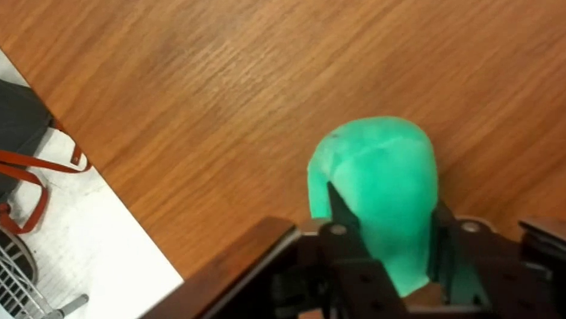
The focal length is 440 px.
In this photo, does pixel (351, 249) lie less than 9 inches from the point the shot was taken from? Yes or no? Yes.
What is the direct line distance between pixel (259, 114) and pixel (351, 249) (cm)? Approx. 11.8 centimetres.
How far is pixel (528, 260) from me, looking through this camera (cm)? Approx. 11.3 centimetres.
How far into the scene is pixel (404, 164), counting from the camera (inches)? Approx. 5.9 inches.
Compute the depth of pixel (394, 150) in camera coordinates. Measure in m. Approx. 0.153 metres.
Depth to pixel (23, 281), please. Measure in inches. Approx. 41.2 inches.
